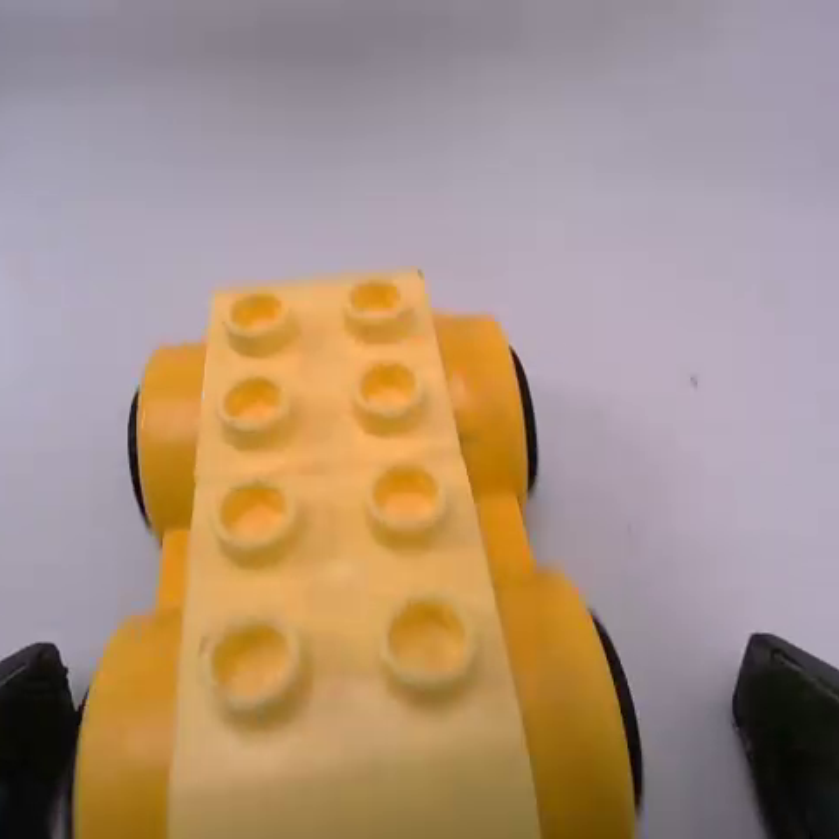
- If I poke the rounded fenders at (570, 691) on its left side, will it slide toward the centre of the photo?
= no
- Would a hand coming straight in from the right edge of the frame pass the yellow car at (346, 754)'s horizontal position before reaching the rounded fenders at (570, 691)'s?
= no
